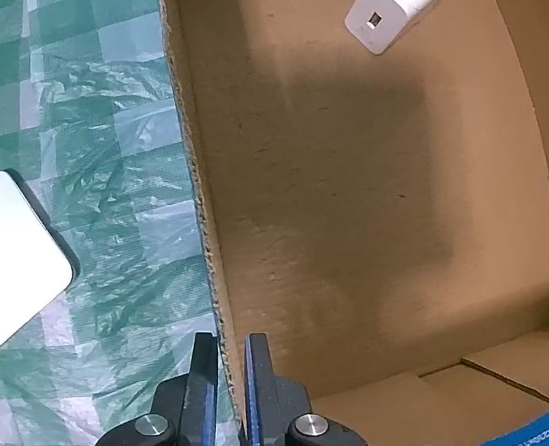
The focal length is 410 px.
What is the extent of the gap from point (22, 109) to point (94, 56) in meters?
0.050

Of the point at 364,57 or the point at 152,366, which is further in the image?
the point at 364,57

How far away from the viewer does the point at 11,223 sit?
0.184 m

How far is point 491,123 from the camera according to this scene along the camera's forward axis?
225 mm

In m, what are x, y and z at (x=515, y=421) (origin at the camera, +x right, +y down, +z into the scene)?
(0.105, 0.081, 0.138)

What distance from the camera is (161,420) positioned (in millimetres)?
77

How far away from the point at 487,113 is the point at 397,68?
65mm

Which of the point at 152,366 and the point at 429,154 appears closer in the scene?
the point at 152,366

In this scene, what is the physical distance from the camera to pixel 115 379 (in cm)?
19.1

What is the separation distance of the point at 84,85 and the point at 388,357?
22.1cm

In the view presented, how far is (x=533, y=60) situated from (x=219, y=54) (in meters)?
0.202

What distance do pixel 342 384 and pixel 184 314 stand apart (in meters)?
0.091

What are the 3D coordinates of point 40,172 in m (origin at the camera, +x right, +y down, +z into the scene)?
(-0.123, -0.028, 0.192)

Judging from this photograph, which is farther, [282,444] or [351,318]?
[351,318]

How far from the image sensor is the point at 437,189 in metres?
0.217

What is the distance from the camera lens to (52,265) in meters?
0.187

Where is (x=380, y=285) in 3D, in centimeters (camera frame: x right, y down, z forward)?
(5.6, 3.2, 21.1)

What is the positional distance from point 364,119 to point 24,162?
185mm

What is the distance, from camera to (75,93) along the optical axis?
0.643 feet

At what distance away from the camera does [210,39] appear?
0.675 ft

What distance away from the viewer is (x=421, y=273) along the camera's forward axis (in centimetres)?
21.4
